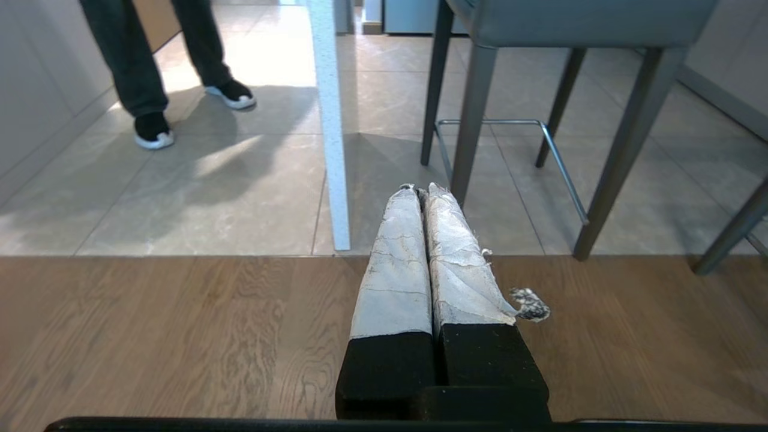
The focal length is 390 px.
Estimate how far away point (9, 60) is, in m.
1.160
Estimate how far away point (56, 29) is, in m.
1.319
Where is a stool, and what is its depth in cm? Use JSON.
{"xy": [657, 26], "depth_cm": 62.3}
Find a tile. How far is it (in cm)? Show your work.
Position in the image: (219, 198)
Endpoints: (123, 195), (320, 195)
Span in the image = 320 - 123 = 197 px
Actual span: about 59.6 cm
Depth = focal length * actual span / span in the image = 390 * 59.6 / 197 = 118.0 cm
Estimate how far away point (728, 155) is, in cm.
137.1
